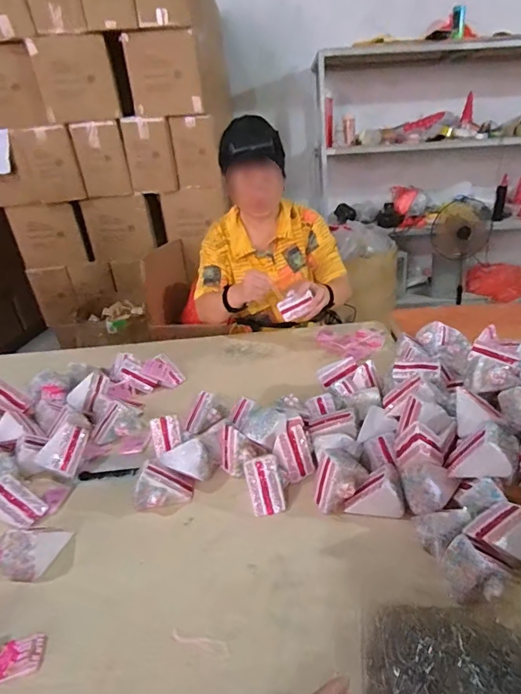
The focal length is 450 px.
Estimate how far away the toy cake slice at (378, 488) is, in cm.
69.1
